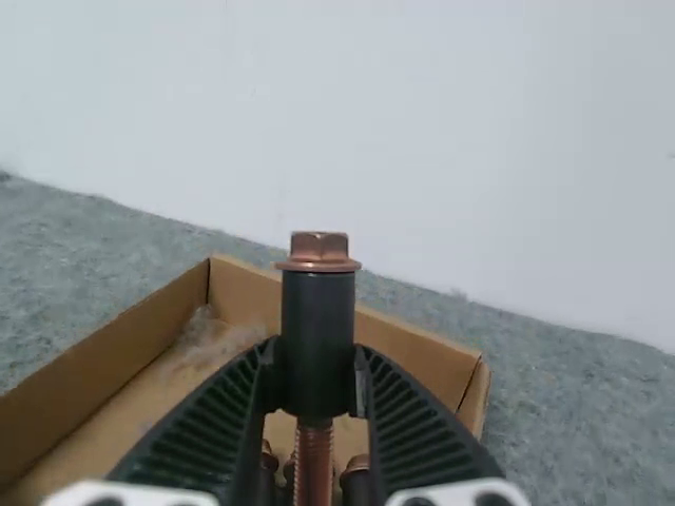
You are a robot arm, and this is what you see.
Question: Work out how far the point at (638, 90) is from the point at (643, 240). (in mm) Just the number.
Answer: 107

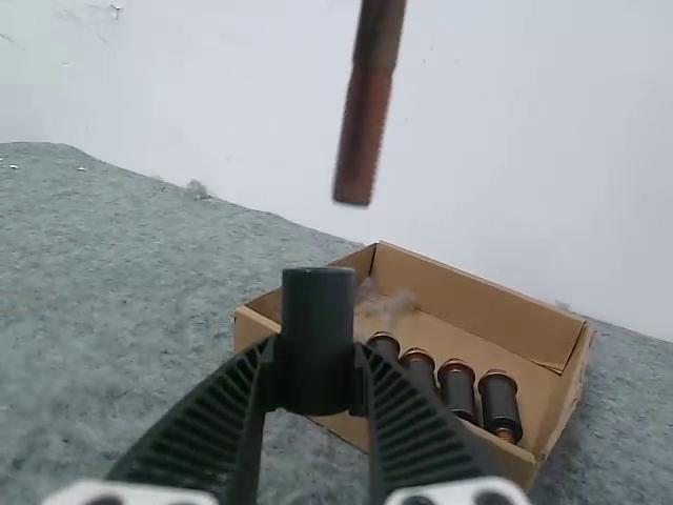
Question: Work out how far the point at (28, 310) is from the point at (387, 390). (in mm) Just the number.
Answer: 277

